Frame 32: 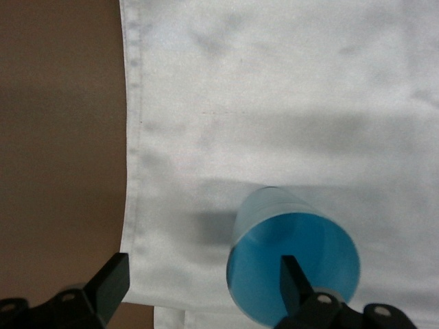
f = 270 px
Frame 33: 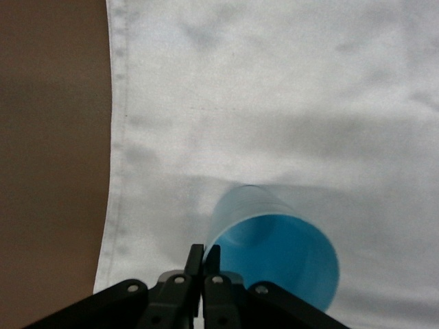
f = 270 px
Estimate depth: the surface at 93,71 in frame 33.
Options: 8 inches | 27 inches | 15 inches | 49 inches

8 inches

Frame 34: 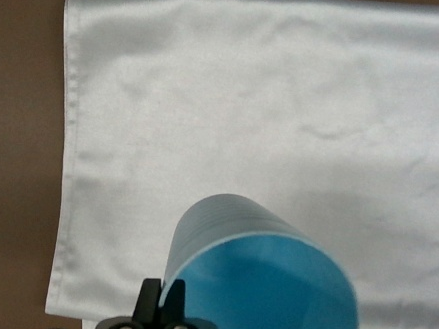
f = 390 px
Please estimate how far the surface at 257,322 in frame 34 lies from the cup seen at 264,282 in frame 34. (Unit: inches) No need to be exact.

1 inch.

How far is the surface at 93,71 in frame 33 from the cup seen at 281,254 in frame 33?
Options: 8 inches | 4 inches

8 inches

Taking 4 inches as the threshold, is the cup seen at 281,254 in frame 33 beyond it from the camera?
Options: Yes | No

Yes

